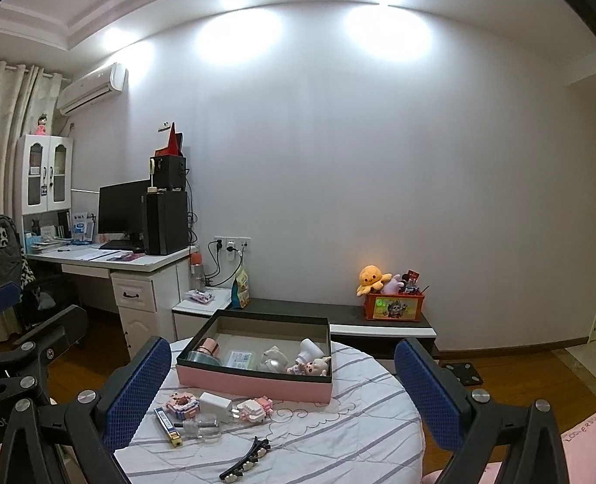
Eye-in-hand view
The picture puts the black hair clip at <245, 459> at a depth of 0.255 m.
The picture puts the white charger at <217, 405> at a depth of 0.332 m.
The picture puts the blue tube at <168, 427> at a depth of 0.281 m.
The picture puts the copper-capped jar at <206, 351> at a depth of 0.460 m.
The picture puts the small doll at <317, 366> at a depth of 0.418 m.
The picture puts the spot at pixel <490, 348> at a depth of 1.530 m.
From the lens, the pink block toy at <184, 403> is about 0.343 m away.
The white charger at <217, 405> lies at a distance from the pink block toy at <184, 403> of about 0.064 m.
